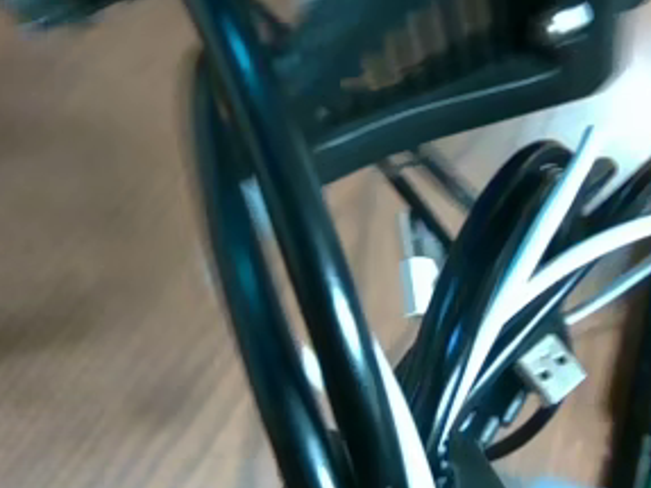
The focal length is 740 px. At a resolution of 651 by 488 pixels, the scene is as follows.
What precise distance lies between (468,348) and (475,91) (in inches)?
1.80

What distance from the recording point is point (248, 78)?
7.7cm

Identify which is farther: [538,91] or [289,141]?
[538,91]

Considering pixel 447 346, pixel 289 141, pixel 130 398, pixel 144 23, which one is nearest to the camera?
pixel 289 141

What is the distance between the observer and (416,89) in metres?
0.122

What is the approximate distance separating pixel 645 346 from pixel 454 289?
1.243 feet

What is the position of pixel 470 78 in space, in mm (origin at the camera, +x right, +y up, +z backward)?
(25, 29, -125)

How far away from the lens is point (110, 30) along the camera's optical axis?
1.187 feet

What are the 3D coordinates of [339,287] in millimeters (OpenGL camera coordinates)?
(2, -4, -72)

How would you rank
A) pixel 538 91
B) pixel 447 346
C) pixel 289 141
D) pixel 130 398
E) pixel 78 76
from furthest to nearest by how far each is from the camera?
pixel 78 76
pixel 130 398
pixel 538 91
pixel 447 346
pixel 289 141

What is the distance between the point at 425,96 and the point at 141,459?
22.8 centimetres

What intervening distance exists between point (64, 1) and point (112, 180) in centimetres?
18.8

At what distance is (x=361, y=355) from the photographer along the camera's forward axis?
7.3cm

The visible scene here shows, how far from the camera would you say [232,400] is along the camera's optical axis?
0.327 m

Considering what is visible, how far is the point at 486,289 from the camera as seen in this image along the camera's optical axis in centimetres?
11.1

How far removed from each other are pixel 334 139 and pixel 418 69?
0.059 feet

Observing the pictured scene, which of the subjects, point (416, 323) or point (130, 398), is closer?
point (130, 398)

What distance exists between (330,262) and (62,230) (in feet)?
0.885

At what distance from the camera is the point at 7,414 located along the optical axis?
11.28 inches

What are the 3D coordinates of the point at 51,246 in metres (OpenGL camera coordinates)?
(-0.111, -0.001, -0.314)

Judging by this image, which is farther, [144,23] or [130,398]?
[144,23]

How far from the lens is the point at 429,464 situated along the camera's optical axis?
8.8 cm

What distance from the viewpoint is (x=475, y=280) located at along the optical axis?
0.112m
